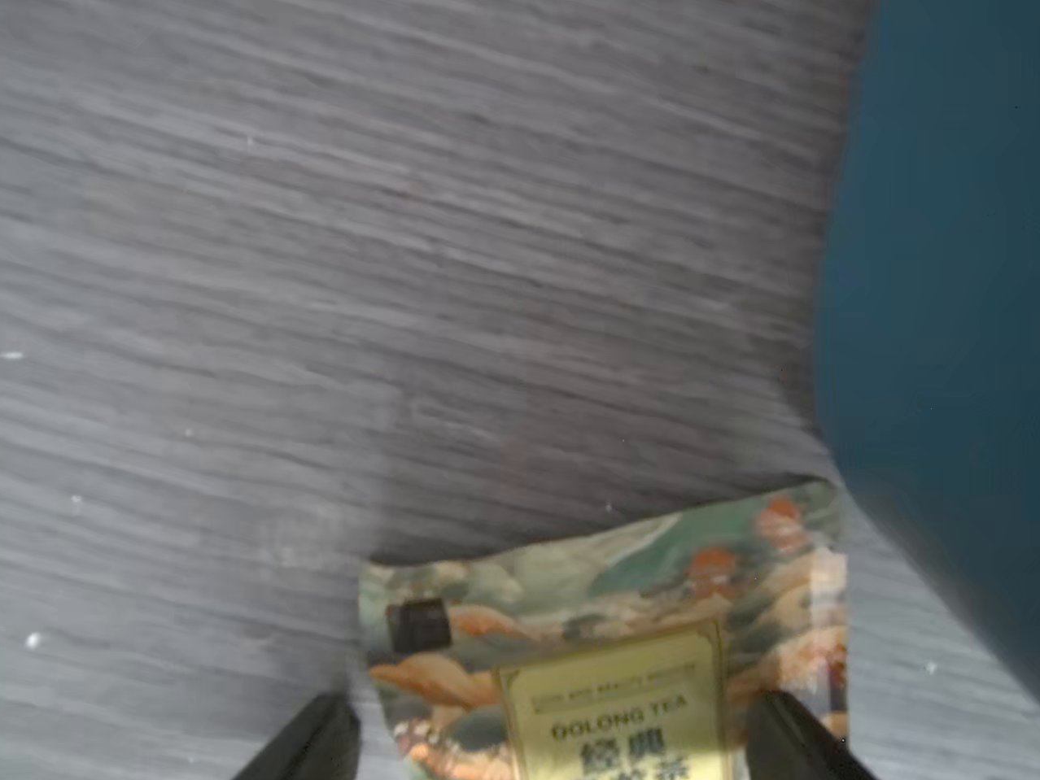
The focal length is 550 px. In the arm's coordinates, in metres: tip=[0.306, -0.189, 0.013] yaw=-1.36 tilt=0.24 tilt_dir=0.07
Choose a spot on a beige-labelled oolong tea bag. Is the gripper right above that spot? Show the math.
Beige-labelled oolong tea bag: pixel (625, 734)
Spot straight below the gripper: (536, 729)
Gap right in the image ≈ 0.013 m
Gap up in the image ≈ 0.005 m
Image right, in the arm's axes = (cos(yaw), sin(yaw)) = (cos(-1.36), sin(-1.36)) = (0.209, -0.978)
Image up, in the arm's axes = (-sin(yaw), cos(yaw)) = (0.978, 0.209)
Move = gap right · image right + gap up · image up = 0.013 · (0.209, -0.978) + 0.005 · (0.978, 0.209) = (0.008, -0.012) m
Goal = tip + move = (0.306, -0.189) + (0.008, -0.012) = (0.314, -0.201) m
Length of the move = √(0.008² + (-0.012)²) = 0.014 m
Lined up (within 0.02 m)? 0.014 < 0.02, so yes
